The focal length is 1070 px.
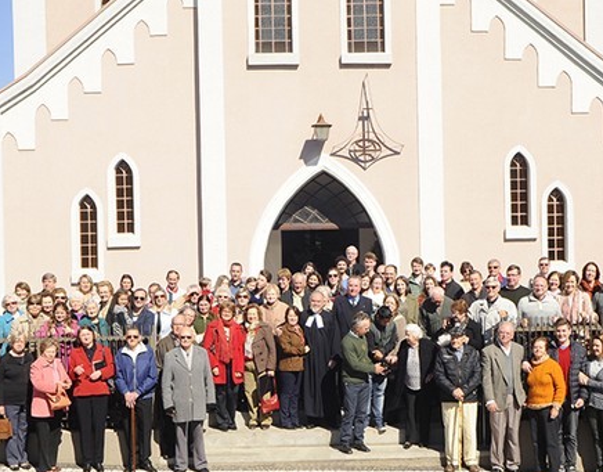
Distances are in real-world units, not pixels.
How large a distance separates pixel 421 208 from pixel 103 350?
857cm

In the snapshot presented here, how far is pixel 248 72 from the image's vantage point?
64.2ft

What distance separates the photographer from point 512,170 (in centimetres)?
1989

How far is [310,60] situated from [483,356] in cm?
872

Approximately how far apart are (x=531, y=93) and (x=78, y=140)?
332 inches

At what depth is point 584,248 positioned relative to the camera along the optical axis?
19.9 m

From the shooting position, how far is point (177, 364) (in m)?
12.4

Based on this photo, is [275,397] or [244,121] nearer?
[275,397]

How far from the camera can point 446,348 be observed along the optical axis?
12528 millimetres

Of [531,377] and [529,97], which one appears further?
[529,97]

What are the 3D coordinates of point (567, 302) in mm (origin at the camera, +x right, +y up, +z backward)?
(3467, -863, -13965)

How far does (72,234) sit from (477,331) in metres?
9.34

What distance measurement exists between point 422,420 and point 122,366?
372 centimetres

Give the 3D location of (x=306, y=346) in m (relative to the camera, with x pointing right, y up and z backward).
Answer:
(0.06, -1.38, -13.42)

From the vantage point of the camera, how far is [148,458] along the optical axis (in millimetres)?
12570

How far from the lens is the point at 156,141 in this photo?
775 inches

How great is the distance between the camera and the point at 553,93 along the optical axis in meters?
19.7

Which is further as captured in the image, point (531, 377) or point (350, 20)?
point (350, 20)

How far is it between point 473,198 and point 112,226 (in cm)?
670

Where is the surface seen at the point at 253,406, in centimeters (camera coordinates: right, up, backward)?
(-61, -216, -1367)

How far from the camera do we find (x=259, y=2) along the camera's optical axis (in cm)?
1962
